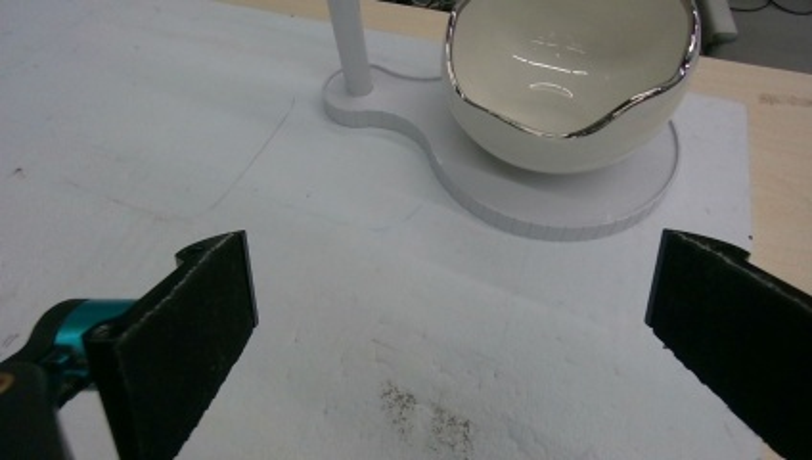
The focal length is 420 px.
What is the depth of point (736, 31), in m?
1.316
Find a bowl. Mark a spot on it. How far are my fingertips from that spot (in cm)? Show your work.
Where the fingertips would meet: at (438, 253), depth ≈ 11.2 cm
Bowl: at (569, 81), depth ≈ 27.8 cm
Ahead = object depth − fingertip depth = 27.8 − 11.2 = 16.6 cm
Right of the fingertips ≈ 10.1 cm
Down from the fingertips ≈ -10.6 cm
Straight-line distance = √(ahead² + right² + down²) = √(16.6² + 10.1² + (-10.6)²) = 22.1 cm
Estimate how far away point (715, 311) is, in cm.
7.7
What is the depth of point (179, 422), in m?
0.065
